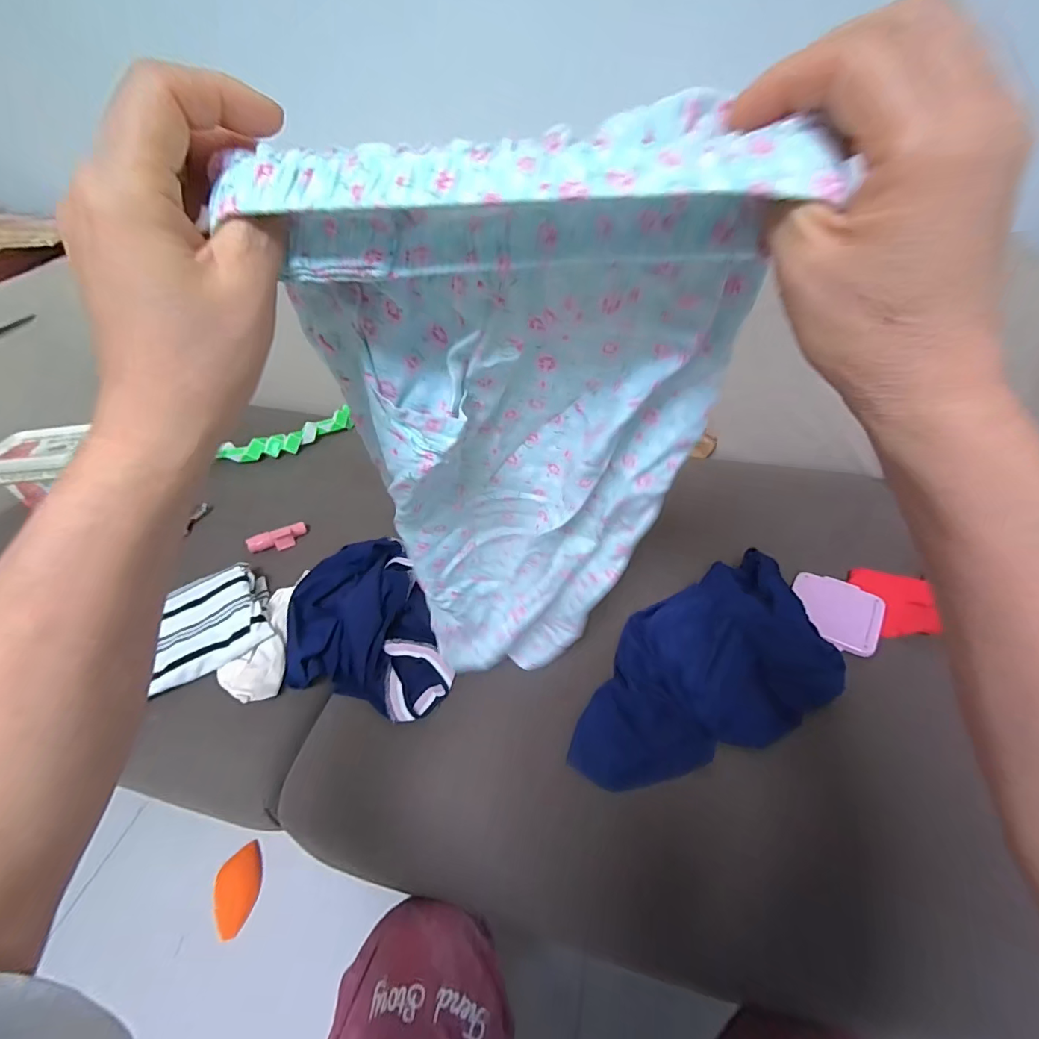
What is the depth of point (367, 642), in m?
0.592
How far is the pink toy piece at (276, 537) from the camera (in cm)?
75.2
